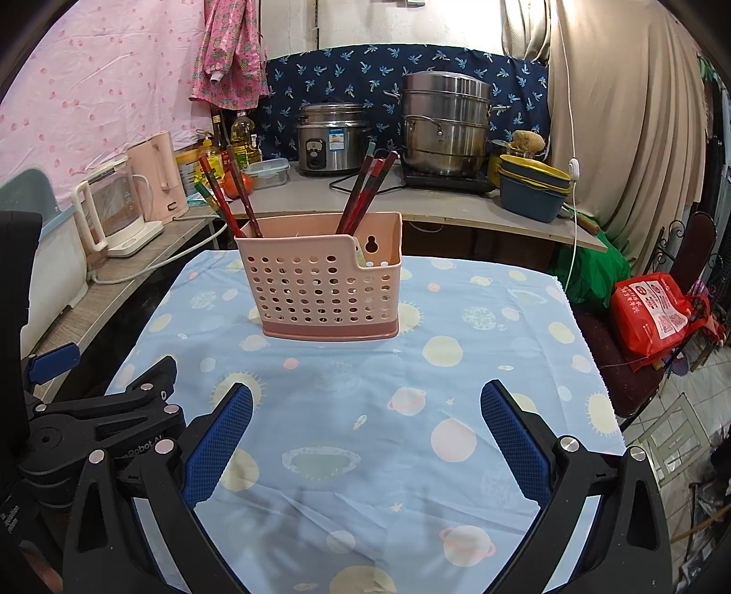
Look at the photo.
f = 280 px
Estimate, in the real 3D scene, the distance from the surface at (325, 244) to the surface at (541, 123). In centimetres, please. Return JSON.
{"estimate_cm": 106.8}
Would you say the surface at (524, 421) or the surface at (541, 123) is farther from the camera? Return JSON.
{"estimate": "surface at (541, 123)"}
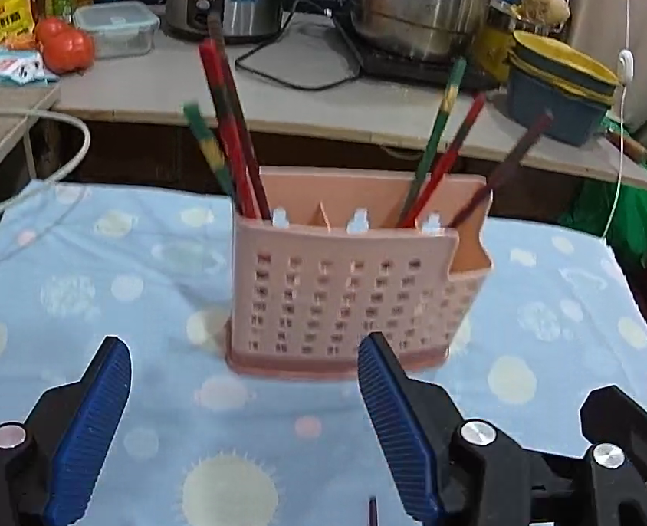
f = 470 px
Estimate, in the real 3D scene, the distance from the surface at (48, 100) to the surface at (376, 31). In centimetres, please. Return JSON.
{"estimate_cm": 57.9}
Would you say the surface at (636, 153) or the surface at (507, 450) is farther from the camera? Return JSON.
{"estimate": "surface at (636, 153)"}
